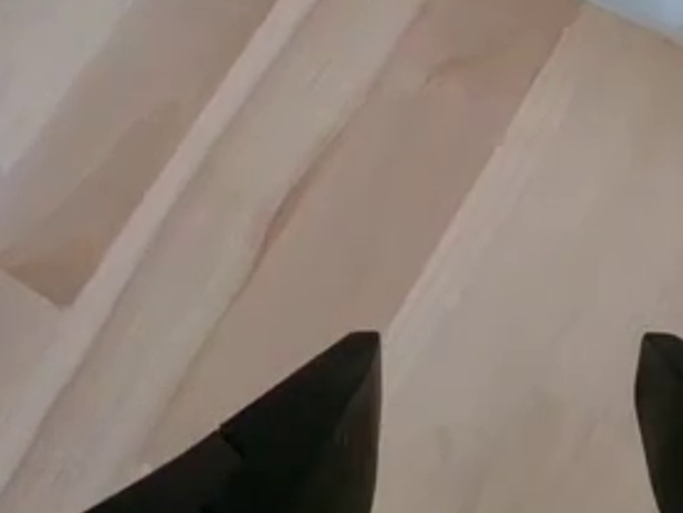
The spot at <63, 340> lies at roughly 10.4 inches from the camera.
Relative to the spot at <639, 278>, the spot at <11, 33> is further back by 2.4 inches.
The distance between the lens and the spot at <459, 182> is 10.0 inches.
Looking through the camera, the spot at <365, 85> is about 10.5 inches away.
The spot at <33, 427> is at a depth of 10.2 inches.
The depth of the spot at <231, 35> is 11.1 inches.
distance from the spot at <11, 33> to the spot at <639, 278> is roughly 9.1 inches
